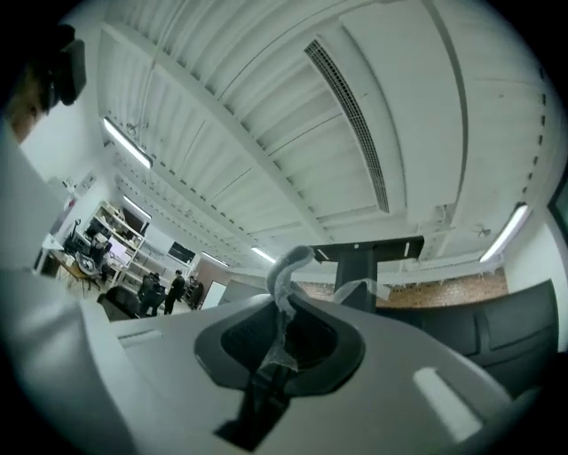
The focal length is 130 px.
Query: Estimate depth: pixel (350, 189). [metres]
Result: Somewhere near 1.372m.
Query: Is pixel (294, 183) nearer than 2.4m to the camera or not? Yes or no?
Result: Yes.
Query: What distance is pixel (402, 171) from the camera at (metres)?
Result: Approximately 0.766m.
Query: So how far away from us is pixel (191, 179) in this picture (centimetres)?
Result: I'd estimate 197.4cm.
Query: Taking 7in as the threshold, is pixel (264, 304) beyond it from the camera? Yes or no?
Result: No.
